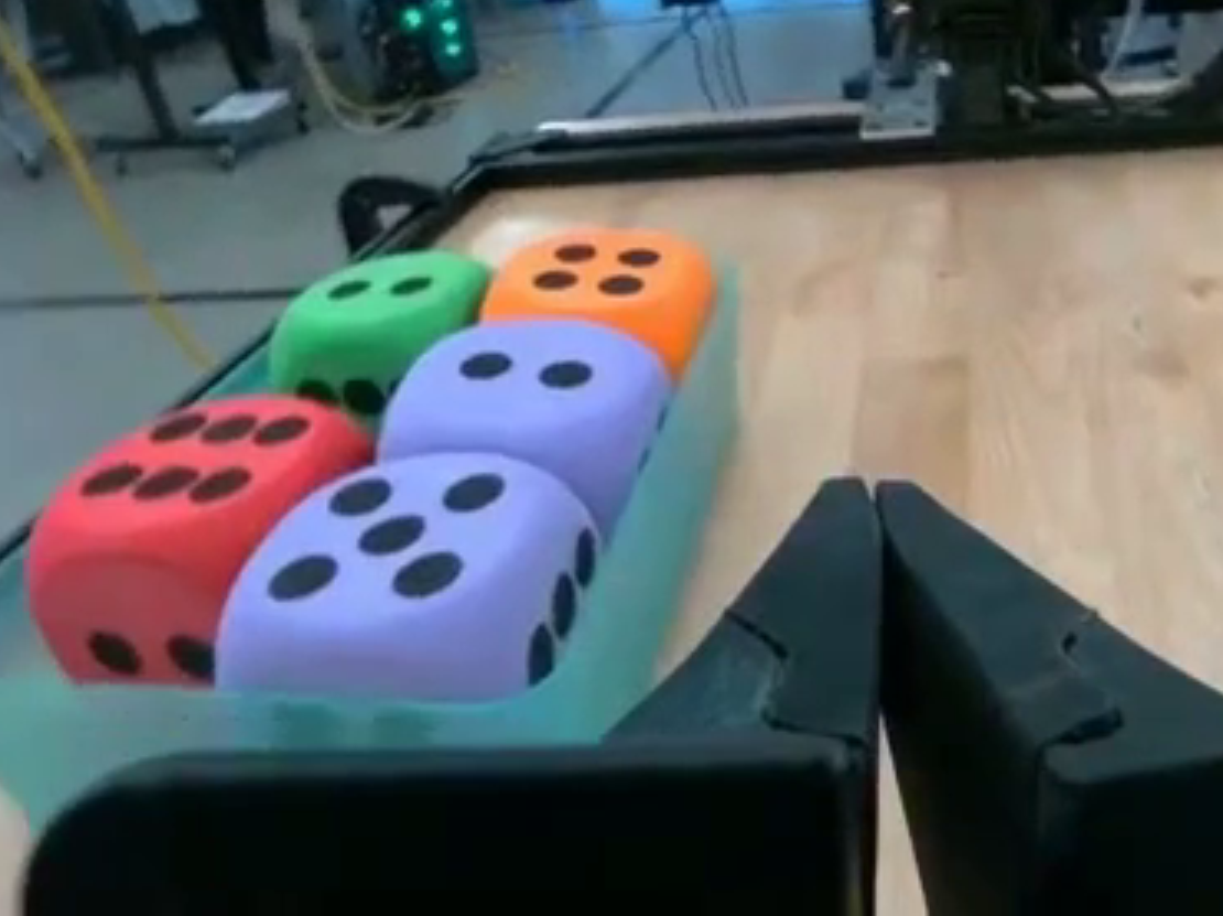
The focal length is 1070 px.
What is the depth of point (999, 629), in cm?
7.3
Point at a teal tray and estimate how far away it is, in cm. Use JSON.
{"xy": [41, 729], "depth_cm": 27.2}
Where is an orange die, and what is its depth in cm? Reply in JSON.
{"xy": [619, 276], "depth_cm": 40.3}
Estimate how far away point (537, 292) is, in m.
0.39
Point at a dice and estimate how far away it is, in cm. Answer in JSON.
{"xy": [408, 596], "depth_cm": 25.2}
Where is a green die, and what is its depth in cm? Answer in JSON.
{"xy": [371, 315], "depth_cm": 39.6}
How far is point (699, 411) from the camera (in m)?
0.39
